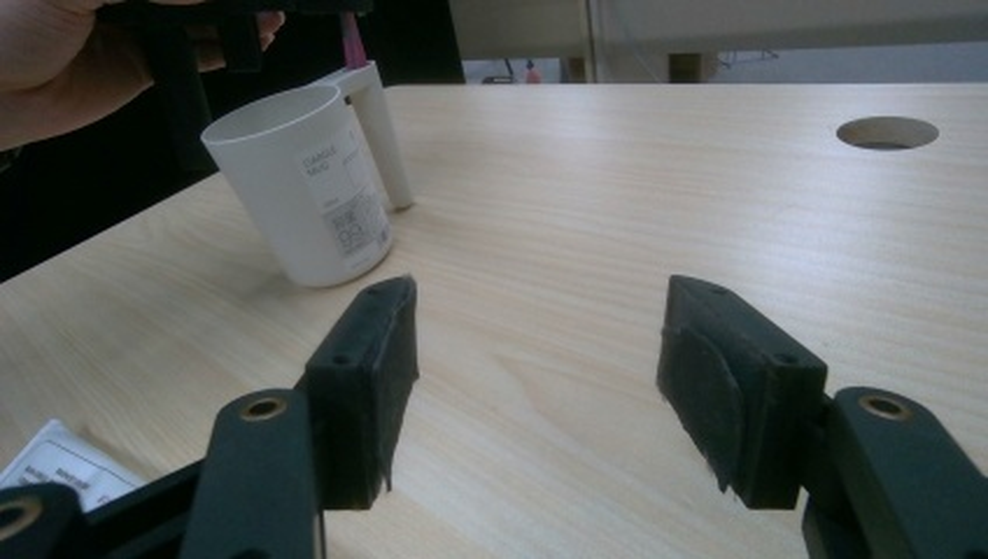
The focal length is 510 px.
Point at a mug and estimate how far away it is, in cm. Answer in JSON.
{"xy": [306, 194], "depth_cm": 25.9}
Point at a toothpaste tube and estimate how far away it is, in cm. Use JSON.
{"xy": [59, 464], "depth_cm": 20.3}
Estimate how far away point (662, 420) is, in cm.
18.0
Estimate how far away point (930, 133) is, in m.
0.295
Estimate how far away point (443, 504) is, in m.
0.173
